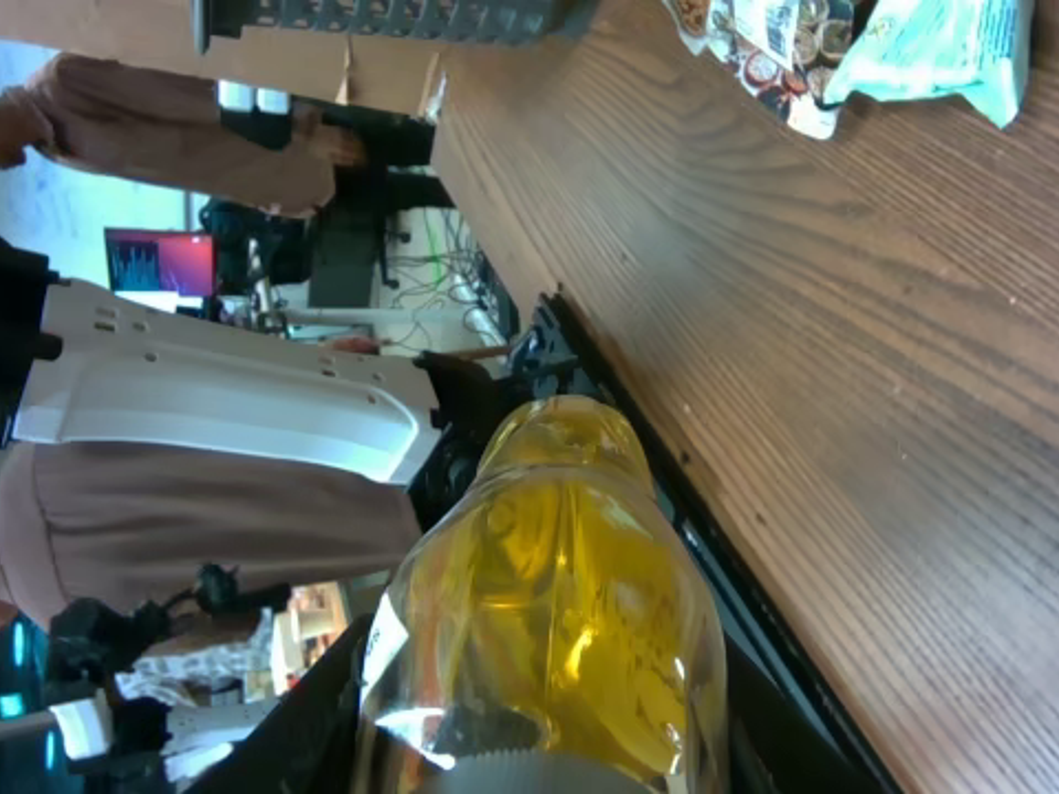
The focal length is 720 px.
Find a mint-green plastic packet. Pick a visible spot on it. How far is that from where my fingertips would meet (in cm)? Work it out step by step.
Where the fingertips would meet: pixel (557, 656), depth ≈ 9.5 cm
Mint-green plastic packet: pixel (940, 47), depth ≈ 27.0 cm
Ahead = object depth − fingertip depth = 27.0 − 9.5 = 17.5 cm
Right of the fingertips ≈ 14.6 cm
Down from the fingertips ≈ -16.7 cm
Total distance = √(ahead² + right² + down²) = √(17.5² + 14.6² + (-16.7)²) = 28.3 cm
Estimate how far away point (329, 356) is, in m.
0.40
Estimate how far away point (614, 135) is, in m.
0.54
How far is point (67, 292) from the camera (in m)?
0.32
